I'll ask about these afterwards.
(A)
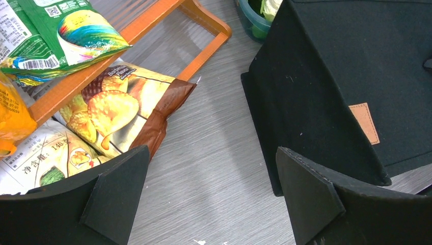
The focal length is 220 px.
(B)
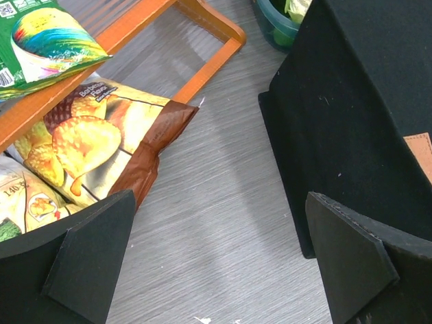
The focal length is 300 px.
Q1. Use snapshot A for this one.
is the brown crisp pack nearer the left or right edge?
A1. Left.

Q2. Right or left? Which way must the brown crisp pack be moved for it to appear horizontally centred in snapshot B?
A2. Right.

